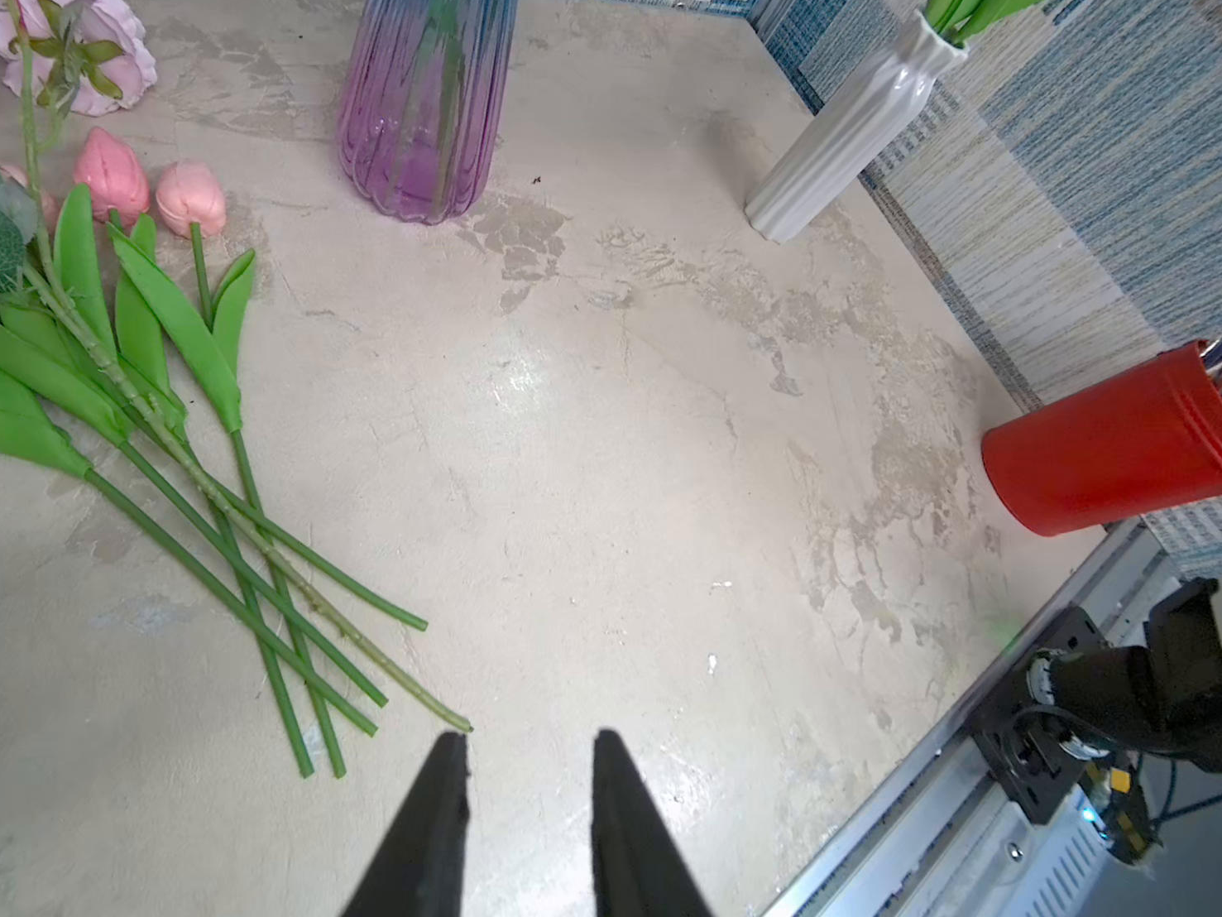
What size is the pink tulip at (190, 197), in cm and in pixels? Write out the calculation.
Real size: about 3.4 cm
Opposite edges: (189, 160), (192, 222)
Size in pixels = sqrt((192 - 189)^2 + (222 - 160)^2) = 62 px
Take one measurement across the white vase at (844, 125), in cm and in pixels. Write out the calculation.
Real size: about 5.7 cm
Opposite edges: (824, 105), (875, 154)
Size in pixels = sqrt((875 - 824)^2 + (154 - 105)^2) = 71 px
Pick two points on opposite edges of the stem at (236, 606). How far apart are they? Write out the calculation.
Real size: about 17.4 cm
Opposite edges: (89, 471), (374, 733)
Size in pixels = sqrt((374 - 89)^2 + (733 - 471)^2) = 387 px
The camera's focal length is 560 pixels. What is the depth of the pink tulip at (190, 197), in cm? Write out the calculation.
Distance = focal length * real size / size in pixels = 560 * 3.4 / 62 = 30.7 cm
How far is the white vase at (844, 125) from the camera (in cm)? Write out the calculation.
Distance = focal length * real size / size in pixels = 560 * 5.7 / 71 = 45.0 cm
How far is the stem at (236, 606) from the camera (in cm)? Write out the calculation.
Distance = focal length * real size / size in pixels = 560 * 17.4 / 387 = 25.2 cm
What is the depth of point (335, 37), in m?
0.44
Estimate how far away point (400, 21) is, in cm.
30.0
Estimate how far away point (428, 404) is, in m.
0.34
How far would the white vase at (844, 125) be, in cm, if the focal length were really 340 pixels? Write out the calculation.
Distance = focal length * real size / size in pixels = 340 * 5.7 / 71 = 27.3 cm
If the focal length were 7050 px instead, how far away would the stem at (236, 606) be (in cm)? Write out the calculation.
Distance = focal length * real size / size in pixels = 7050 * 17.4 / 387 = 317.0 cm
